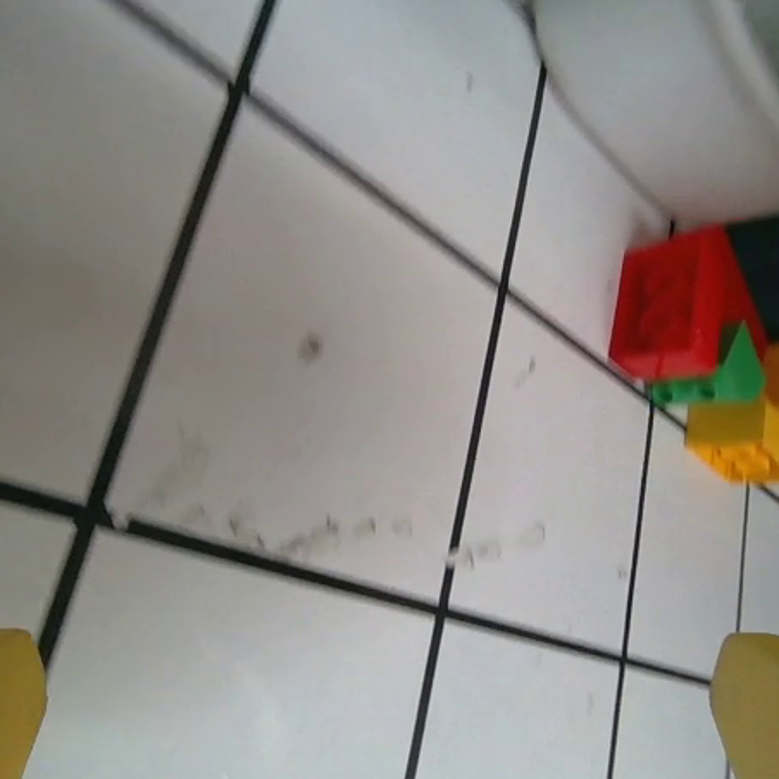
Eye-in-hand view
**Question:** Suppose two grippers wait at opposite side edges of the image. Which one, right or left, has the longer reach to the white container at pixel (x=736, y=104)?
**Answer:** Left.

**Question:** If the gripper moved a little to the right in this view, would it get closer to the green brick at pixel (x=736, y=380)?
**Answer:** Yes.

